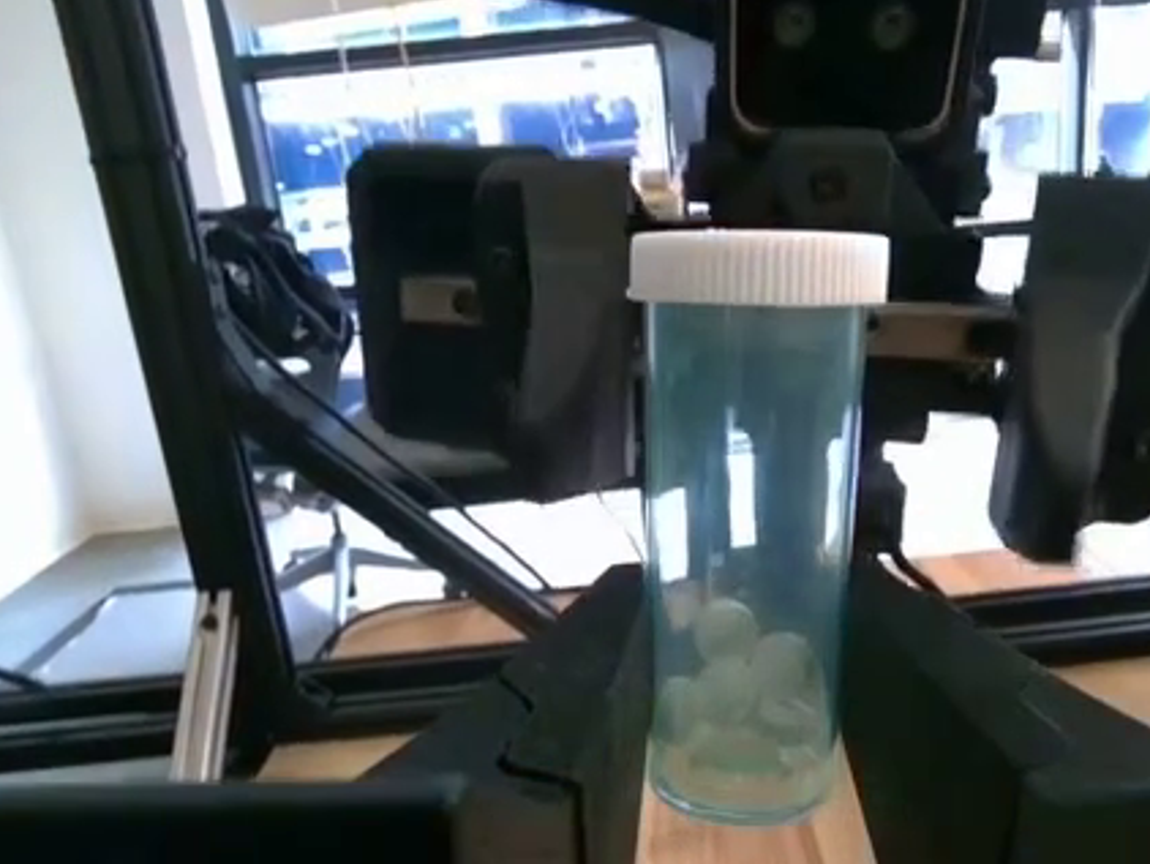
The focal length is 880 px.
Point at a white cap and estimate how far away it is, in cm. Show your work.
Position in the image: (775, 268)
Edge pixels: (630, 264), (886, 271)
Apparent span = √((886 - 630)² + (271 - 264)²) = 256 px
True span ≈ 2.7 cm
Distance from the camera = focal length · true span / apparent span = 880 · 2.7 / 256 = 9.3 cm
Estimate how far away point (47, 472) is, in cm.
311.7
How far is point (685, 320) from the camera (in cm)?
9.0
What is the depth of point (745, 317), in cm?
8.8
